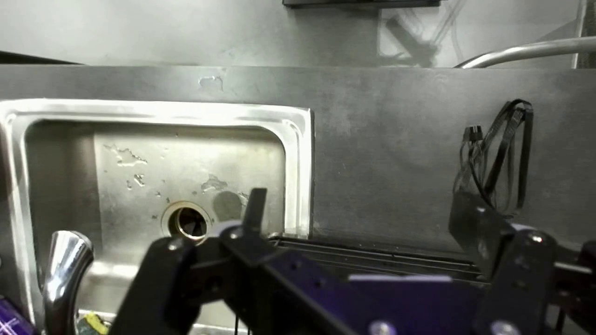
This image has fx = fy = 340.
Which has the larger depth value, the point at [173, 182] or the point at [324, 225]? the point at [173, 182]
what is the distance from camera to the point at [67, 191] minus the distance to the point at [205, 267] about 58.1 cm
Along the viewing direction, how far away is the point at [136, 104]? about 55.6 cm
